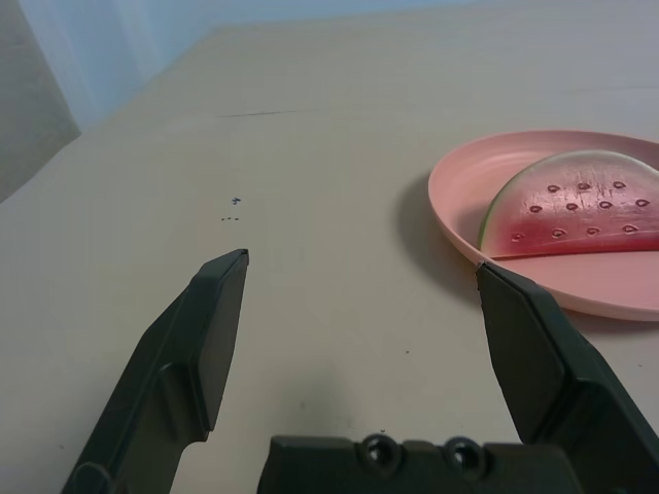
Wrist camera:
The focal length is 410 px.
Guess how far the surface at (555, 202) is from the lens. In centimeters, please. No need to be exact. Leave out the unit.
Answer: 24
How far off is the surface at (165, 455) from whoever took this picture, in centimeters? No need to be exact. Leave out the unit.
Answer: 8
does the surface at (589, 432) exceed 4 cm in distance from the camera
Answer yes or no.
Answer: Yes
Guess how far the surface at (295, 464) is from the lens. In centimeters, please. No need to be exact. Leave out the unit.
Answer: 6
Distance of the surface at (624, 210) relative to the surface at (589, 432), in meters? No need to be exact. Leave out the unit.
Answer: 0.20
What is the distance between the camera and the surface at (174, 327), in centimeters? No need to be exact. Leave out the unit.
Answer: 9
